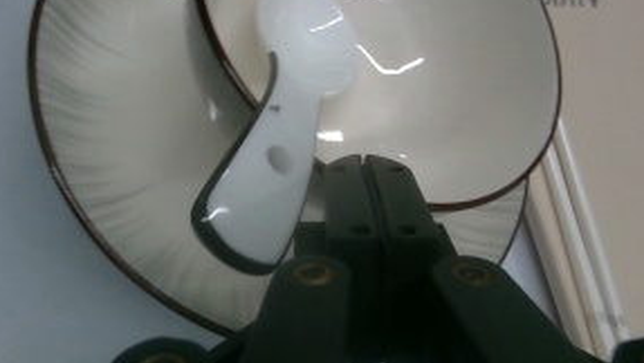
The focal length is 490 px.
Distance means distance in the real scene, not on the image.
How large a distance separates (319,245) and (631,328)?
0.23 metres

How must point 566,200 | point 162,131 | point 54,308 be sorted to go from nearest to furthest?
point 54,308 < point 162,131 < point 566,200

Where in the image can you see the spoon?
(288, 126)

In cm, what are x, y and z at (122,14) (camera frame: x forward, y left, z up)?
(16.3, 6.8, 5.7)

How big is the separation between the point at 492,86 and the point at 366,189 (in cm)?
9.4

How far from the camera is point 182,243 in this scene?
0.15 m

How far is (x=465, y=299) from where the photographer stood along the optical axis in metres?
0.07

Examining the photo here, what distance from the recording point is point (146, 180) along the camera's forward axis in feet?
0.52

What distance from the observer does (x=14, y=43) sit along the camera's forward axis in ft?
0.53

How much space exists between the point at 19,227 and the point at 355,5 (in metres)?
0.14

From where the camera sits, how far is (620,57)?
0.30 metres

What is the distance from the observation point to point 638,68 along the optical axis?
11.94 inches

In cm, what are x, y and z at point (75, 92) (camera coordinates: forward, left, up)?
(14.4, 7.4, 2.7)

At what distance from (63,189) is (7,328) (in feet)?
0.17

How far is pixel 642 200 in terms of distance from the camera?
0.27 m

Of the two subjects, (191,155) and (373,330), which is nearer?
(373,330)

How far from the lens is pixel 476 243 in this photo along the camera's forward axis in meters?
0.17
